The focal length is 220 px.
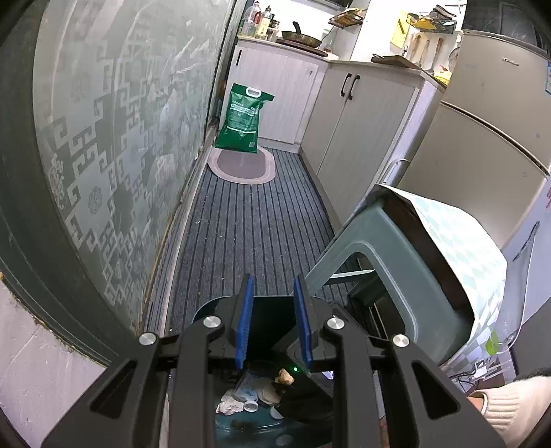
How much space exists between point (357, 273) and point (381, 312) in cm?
22.0

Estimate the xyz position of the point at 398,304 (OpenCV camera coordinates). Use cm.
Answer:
(15.5, 10.0, 23.0)

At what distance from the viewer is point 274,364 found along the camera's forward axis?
0.445m

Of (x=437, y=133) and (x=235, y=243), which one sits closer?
(x=437, y=133)

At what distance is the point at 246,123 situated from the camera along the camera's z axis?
121.7 cm

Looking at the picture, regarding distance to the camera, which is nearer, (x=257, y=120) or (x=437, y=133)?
(x=437, y=133)

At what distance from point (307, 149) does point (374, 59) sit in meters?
0.763

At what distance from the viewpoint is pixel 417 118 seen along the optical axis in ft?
1.720

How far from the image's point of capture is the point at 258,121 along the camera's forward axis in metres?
1.254

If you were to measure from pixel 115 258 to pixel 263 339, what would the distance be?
30.0 centimetres

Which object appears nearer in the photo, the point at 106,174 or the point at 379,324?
the point at 106,174

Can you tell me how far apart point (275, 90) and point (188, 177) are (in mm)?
883

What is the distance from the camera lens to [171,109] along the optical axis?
0.358 metres

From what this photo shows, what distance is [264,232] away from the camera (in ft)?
2.697

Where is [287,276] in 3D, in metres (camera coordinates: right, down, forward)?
(0.038, 0.169, 0.694)

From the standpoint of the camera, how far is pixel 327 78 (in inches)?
43.52

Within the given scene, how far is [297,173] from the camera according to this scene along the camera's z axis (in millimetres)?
1277

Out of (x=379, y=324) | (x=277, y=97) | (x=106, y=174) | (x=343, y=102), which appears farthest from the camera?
(x=277, y=97)

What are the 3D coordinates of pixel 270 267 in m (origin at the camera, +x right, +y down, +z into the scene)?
(-0.016, 0.142, 0.703)

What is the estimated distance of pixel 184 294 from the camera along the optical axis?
1.784 ft

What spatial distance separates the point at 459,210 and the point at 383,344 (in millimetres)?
464

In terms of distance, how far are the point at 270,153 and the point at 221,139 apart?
0.343m

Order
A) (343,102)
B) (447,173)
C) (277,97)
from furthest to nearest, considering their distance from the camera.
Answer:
(277,97)
(343,102)
(447,173)
